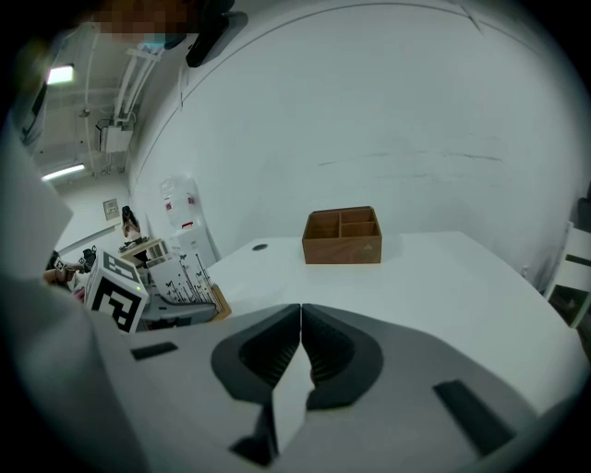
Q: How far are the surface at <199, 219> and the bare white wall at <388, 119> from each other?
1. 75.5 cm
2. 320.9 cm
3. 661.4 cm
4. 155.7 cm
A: 4. 155.7 cm
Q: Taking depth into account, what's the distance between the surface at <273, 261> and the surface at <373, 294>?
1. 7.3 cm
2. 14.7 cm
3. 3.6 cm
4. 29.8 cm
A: 4. 29.8 cm
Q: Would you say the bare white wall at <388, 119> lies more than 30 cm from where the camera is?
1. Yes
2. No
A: 1. Yes
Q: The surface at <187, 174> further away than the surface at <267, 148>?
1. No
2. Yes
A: 2. Yes
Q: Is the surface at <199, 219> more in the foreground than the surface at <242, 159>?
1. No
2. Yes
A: 1. No
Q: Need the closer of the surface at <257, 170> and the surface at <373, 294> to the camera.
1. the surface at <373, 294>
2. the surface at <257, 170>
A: 1. the surface at <373, 294>
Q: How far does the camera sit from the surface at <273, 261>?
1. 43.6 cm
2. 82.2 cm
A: 1. 43.6 cm
